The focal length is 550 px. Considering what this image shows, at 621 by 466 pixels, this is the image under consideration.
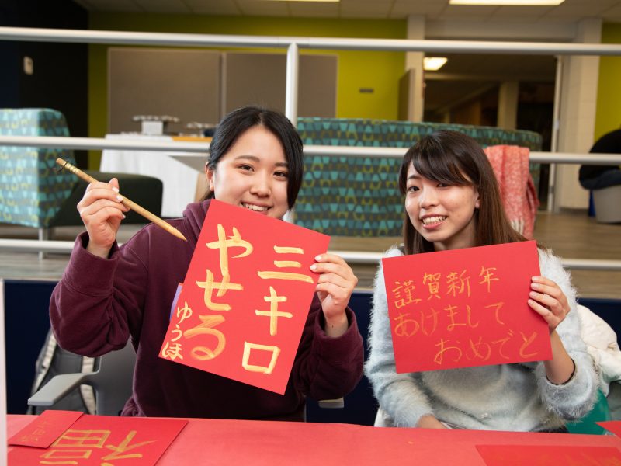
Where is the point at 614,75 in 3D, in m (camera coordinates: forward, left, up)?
(7.48, -4.10, 2.12)

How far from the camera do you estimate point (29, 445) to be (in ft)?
1.78

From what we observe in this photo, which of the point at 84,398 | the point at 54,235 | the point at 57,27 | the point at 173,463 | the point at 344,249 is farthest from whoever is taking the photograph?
the point at 57,27

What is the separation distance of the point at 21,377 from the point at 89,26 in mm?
7139

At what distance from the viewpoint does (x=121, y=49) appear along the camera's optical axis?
7113 millimetres

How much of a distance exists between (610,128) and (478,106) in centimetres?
636

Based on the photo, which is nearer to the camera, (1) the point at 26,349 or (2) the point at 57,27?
(1) the point at 26,349

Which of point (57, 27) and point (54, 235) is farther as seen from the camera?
point (57, 27)

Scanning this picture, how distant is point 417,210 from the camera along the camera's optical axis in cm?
105

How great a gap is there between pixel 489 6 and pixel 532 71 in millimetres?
3787

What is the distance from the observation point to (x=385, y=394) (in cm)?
104

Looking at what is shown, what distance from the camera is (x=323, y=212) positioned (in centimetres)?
292

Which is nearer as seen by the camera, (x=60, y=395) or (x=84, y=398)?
(x=60, y=395)

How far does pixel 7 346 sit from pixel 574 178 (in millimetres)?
7331

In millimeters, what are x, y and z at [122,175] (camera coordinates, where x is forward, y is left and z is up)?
(3584, 1216, 369)

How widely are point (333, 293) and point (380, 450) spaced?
0.22m

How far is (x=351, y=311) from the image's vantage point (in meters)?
0.80

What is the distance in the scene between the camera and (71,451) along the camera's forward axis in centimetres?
54

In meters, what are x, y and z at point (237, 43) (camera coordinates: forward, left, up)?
(1.60, 0.21, 0.55)

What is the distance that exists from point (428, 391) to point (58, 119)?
2.48m

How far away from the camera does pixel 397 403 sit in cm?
100

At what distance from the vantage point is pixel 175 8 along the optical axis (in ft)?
24.2

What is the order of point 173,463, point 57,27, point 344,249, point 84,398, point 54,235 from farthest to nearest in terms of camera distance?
1. point 57,27
2. point 54,235
3. point 344,249
4. point 84,398
5. point 173,463
